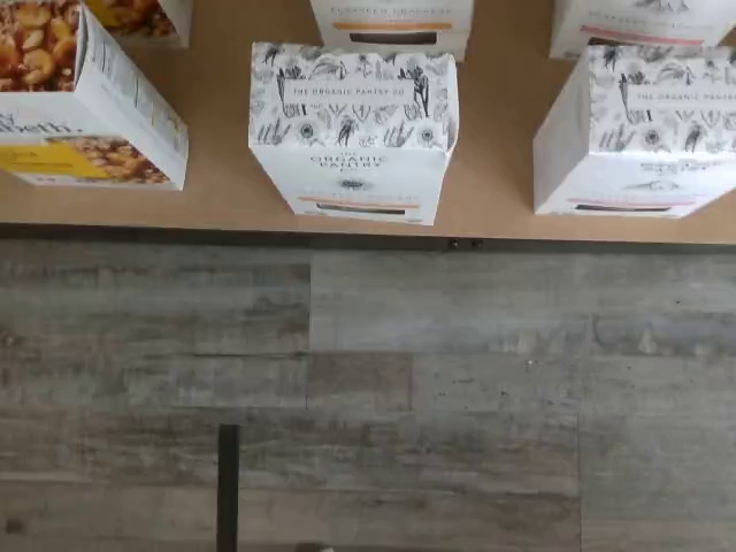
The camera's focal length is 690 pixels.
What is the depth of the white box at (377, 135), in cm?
40.7
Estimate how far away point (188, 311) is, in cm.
65.9
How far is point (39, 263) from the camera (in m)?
0.672
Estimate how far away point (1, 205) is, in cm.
60.3
